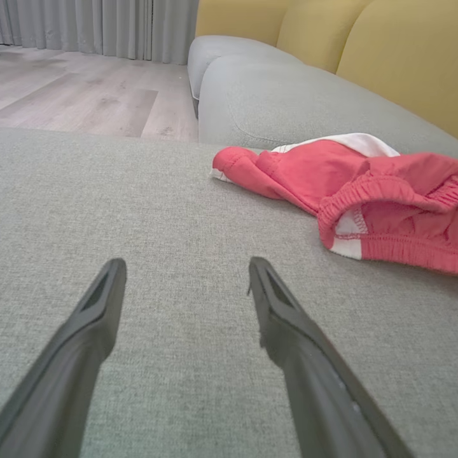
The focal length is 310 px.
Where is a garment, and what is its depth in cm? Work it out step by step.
Position in the image: (418, 208)
Edges: (384, 260), (421, 152)
Apparent span = √((421 − 384)² + (260 − 152)²) = 114 px
Actual span ≈ 7.6 cm
Distance = focal length × actual span / apparent span = 310 × 7.6 / 114 = 20.7 cm
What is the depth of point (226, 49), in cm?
156.9
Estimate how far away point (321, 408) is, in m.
0.060
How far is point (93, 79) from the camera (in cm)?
225.2
